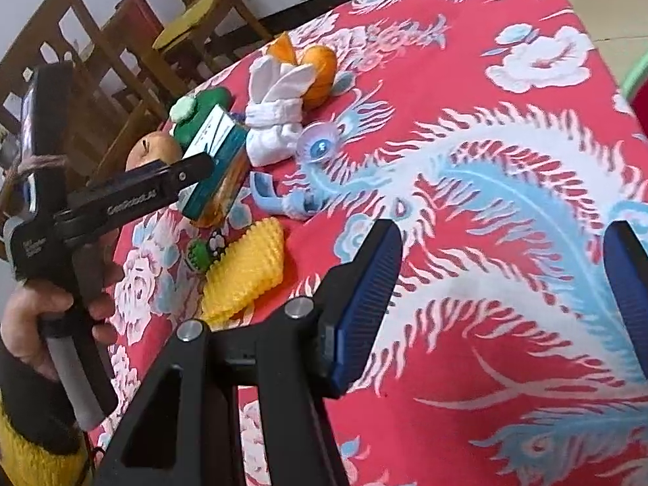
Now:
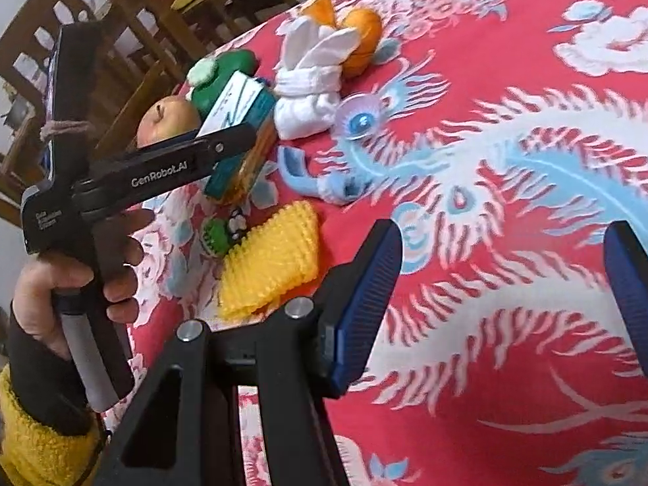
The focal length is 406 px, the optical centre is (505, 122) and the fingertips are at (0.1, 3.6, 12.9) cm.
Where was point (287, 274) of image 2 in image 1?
[256, 279]
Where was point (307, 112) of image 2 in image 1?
[273, 141]
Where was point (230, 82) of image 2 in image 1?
[209, 117]
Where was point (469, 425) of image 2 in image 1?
[408, 404]
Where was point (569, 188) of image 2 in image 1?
[491, 193]
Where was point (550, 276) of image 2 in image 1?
[474, 270]
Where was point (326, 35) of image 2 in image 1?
[287, 71]
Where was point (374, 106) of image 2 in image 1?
[331, 133]
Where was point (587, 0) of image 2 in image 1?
[518, 24]
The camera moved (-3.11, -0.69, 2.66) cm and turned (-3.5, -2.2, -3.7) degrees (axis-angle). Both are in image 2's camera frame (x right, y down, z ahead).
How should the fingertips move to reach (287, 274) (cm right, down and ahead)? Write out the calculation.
Same point in image 1: (256, 279)
Lens distortion: too large to triangulate
Estimated depth: about 17.4 cm
Right of the camera: about -11.1 cm
Down from the camera: about 7.8 cm
From the fingertips = (right, down, depth) - fingertips = (-11.1, 7.8, 17.4) - (0.1, 3.6, 12.9) = (-11.2, 4.2, 4.5) cm
Between the fingers? no
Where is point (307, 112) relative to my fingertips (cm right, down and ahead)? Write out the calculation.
Same point in image 1: (273, 141)
Lens distortion: too large to triangulate
Estimated depth: about 24.1 cm
Right of the camera: about -12.8 cm
Down from the camera: about -0.6 cm
From the fingertips = (right, down, depth) - fingertips = (-12.8, -0.6, 24.1) - (0.1, 3.6, 12.9) = (-12.9, -4.2, 11.2) cm
Between the fingers? no
